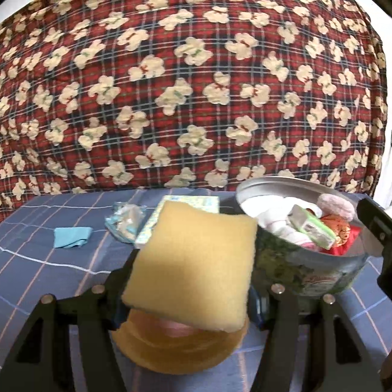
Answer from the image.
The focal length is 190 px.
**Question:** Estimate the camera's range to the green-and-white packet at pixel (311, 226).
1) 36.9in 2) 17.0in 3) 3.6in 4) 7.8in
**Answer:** 4

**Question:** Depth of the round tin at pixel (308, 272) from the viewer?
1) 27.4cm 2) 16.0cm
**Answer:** 2

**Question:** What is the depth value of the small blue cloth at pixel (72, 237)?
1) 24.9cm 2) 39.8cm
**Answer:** 1

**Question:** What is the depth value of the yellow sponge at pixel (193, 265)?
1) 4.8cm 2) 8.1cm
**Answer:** 2

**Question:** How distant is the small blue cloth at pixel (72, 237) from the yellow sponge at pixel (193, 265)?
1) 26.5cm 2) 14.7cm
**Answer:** 1

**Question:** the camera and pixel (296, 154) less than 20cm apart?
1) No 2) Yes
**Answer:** 1

